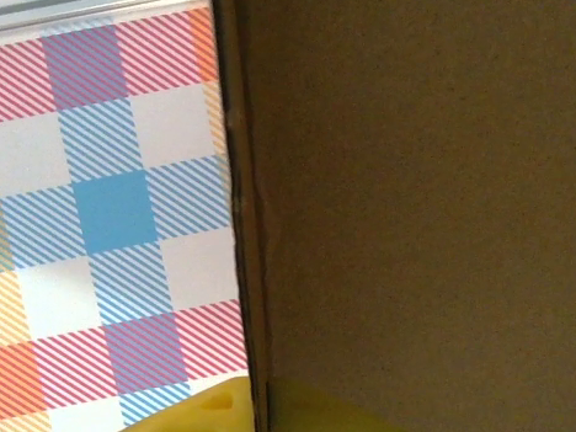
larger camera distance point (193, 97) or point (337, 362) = point (193, 97)
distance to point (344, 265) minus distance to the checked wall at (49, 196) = -0.456 metres
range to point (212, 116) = 0.573 metres
